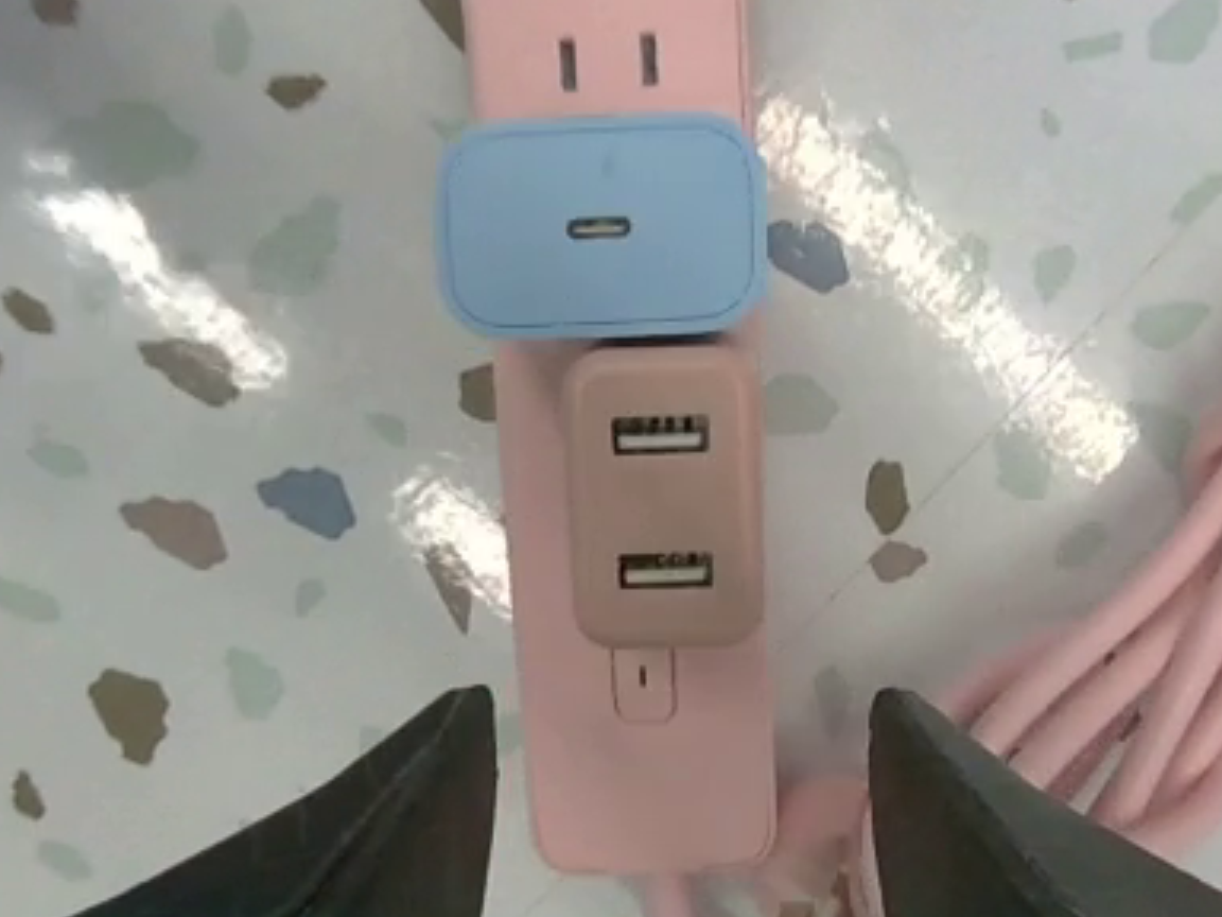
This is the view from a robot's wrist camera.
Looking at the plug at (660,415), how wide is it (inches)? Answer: ~1.0 in
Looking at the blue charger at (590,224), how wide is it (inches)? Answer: ~1.1 in
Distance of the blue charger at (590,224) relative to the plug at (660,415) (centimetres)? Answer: ~2.6 cm
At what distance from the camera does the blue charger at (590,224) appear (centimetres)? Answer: ~15.9 cm
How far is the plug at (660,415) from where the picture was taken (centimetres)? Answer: ~16.2 cm
